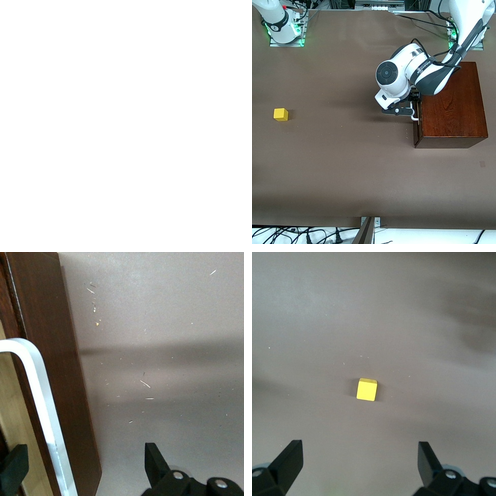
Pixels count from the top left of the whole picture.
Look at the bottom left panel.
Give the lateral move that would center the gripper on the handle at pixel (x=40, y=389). left by 28 mm
